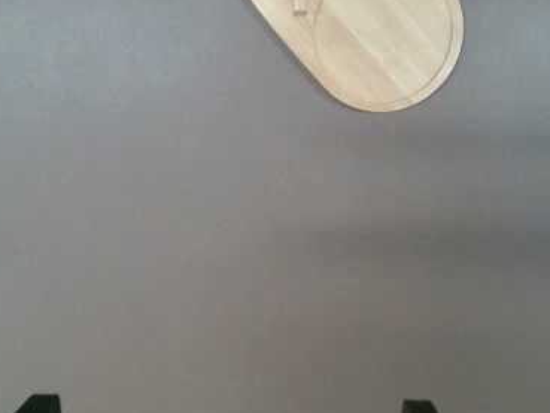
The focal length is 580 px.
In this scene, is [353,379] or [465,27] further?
[353,379]

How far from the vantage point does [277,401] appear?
1.918ft

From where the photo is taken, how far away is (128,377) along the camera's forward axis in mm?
577

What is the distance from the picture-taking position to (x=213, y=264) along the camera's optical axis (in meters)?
0.553

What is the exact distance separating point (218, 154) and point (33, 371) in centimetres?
29.0

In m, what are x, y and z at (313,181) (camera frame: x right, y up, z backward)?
(0.036, 0.023, -0.537)

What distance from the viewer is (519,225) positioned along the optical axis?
54.9 cm

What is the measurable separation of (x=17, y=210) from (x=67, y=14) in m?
0.186

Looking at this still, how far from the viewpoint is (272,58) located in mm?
513

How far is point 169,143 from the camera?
1.730 ft

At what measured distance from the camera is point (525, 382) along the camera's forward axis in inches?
22.99

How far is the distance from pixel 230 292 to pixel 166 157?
14.4 centimetres

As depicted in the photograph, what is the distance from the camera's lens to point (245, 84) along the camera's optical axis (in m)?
0.517

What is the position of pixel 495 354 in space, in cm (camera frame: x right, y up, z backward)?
(22.1, -14.8, -57.7)

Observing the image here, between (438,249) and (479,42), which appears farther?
(438,249)

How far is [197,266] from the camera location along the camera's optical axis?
55.3 cm

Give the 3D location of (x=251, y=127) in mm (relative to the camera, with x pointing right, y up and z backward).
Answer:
(-22, 72, -526)

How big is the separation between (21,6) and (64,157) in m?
0.135

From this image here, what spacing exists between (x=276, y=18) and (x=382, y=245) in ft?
0.750

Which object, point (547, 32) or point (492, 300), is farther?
point (492, 300)

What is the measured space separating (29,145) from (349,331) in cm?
35.1
